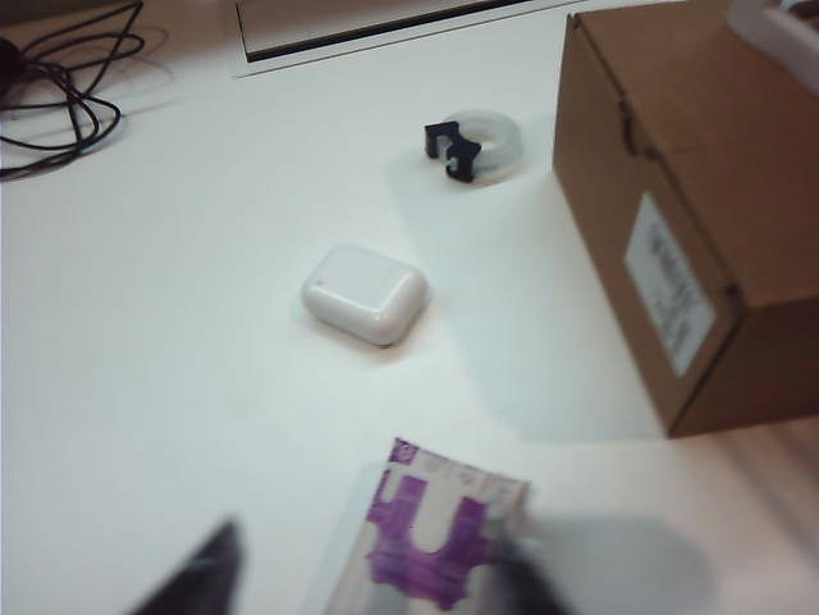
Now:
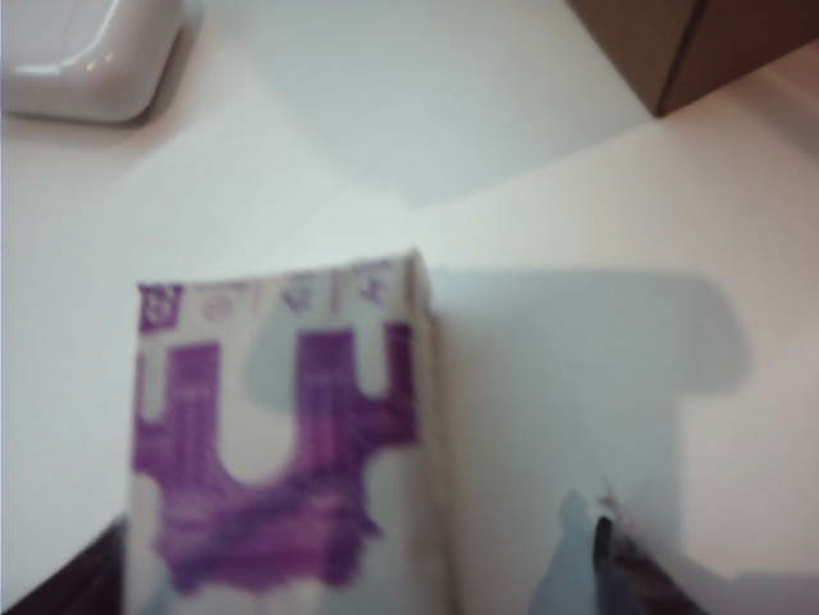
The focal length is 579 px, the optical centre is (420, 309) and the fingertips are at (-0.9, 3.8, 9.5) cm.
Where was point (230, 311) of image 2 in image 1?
[436, 470]
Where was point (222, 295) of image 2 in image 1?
[435, 460]
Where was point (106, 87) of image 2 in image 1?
[382, 330]
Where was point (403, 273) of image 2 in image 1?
[520, 491]
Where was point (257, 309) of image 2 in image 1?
[448, 475]
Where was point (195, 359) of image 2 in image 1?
[414, 484]
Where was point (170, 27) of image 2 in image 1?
[417, 305]
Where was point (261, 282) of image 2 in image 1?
[454, 463]
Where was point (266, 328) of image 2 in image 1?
[449, 487]
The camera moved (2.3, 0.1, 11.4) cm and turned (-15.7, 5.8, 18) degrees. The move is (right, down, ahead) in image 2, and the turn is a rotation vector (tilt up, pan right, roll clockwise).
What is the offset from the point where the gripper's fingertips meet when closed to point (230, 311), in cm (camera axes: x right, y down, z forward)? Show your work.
In image 1: (436, 470)
Lens distortion: small
Corrected for the turn = (436, 470) rotated by (15.7, -5.8, -18) degrees = (401, 306)
Disparity in x = 401 - 230 = 171 px
Pixels from centre = 401 - 420 = -19 px
Depth = (focal length * move right - pixels from centre * move ahead) / disparity = (579 * 2.3 - (-19) * 11.4) / 171 = (1331.7 - (-216.6)) / 171 = 1548.3 / 171 = 9.1 cm
Right of the camera = (x - centre x) * depth / focal length = (230 - 420) * 9.1 / 579 = -3.0 cm
Down from the camera = (y - centre y) * depth / focal length = (311 - 309) * 9.1 / 579 = 0.0 cm
Offset = (right, down, depth) - fingertips = (-3.0, 0.0, 9.1) - (-0.9, 3.8, 9.5) = (-2.1, -3.8, -0.4) cm
If I closed now, would that point be between the fingertips? no
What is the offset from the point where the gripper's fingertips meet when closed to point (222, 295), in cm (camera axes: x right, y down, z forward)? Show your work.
In image 1: (435, 460)
Lens distortion: small
Corrected for the turn = (435, 460) rotated by (15.7, -5.8, -18) degrees = (397, 298)
Disparity in x = 397 - 222 = 175 px
Pixels from centre = 397 - 420 = -23 px
Depth = (focal length * move right - pixels from centre * move ahead) / disparity = (579 * 2.3 - (-23) * 11.4) / 175 = (1331.7 - (-262.2)) / 175 = 1593.9 / 175 = 9.1 cm
Right of the camera = (x - centre x) * depth / focal length = (222 - 420) * 9.1 / 579 = -3.1 cm
Down from the camera = (y - centre y) * depth / focal length = (295 - 309) * 9.1 / 579 = -0.2 cm
Offset = (right, down, depth) - fingertips = (-3.1, -0.2, 9.1) - (-0.9, 3.8, 9.5) = (-2.2, -4.0, -0.4) cm
If I closed now, would that point be between the fingertips? no
